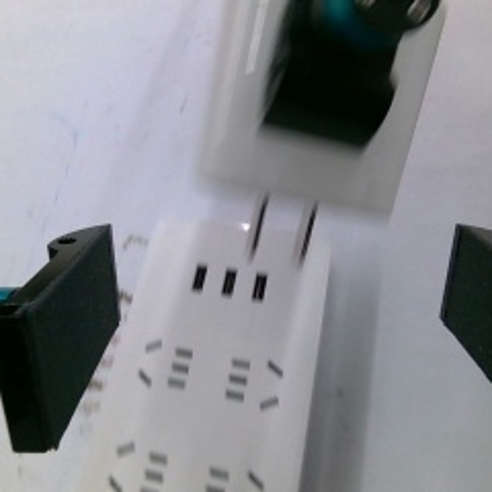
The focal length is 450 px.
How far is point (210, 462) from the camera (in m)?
0.17
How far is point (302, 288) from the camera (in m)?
0.19
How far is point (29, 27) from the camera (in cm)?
33.9
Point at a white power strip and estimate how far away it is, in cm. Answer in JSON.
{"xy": [218, 378], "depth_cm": 18.4}
